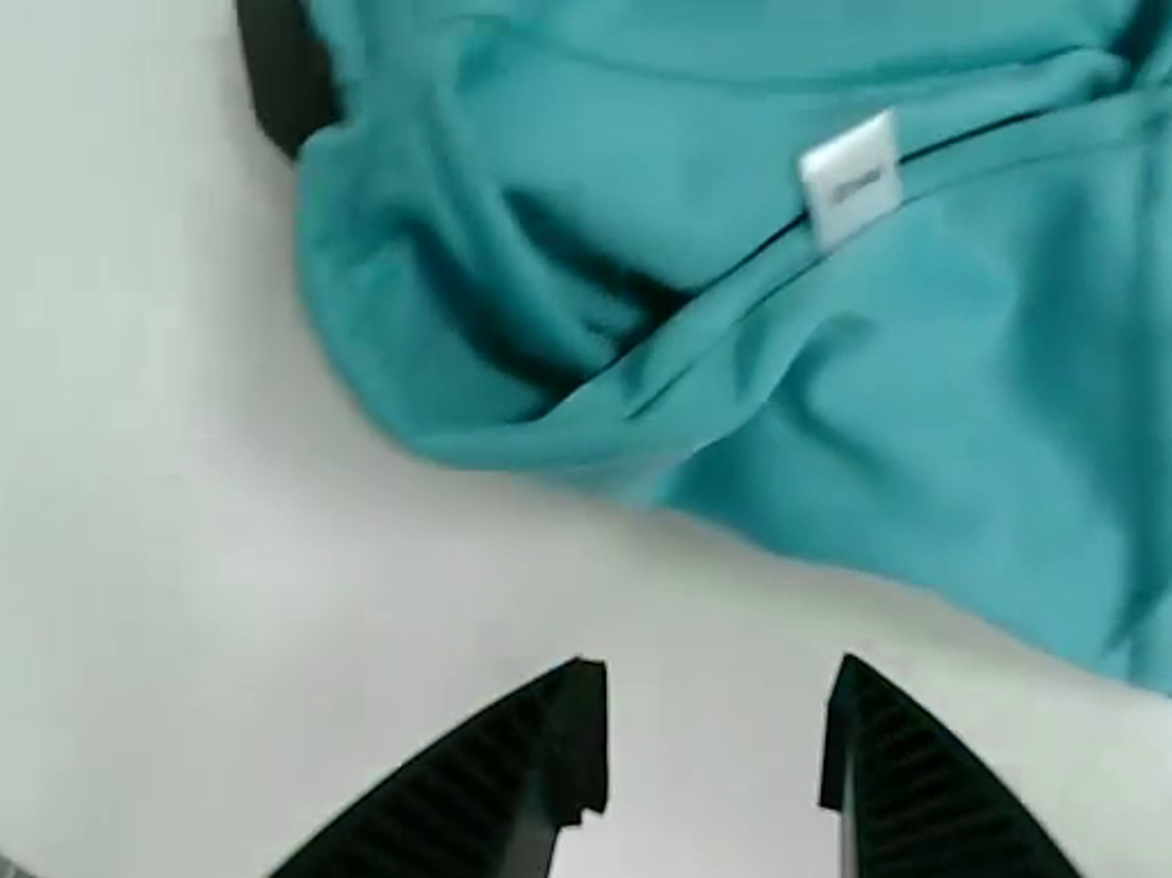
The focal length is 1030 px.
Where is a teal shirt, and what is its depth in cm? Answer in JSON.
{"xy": [1075, 400], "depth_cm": 14.8}
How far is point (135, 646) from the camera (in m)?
0.242
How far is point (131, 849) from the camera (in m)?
0.250
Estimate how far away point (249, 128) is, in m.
0.219
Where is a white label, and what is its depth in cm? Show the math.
Position in the image: (851, 172)
Edge pixels: (807, 207), (897, 159)
Size in pixels = √((897 - 807)² + (207 - 159)²) = 102 px
True size ≈ 1.3 cm
Depth = focal length · true size / size in pixels = 1030 · 1.3 / 102 = 13.1 cm
